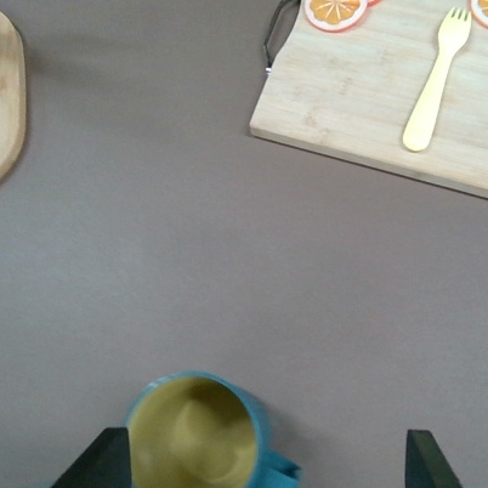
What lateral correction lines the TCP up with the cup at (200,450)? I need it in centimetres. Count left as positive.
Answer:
+6.3
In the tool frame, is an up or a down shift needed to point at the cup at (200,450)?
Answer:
down
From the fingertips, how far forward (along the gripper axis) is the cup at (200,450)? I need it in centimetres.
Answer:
18.5
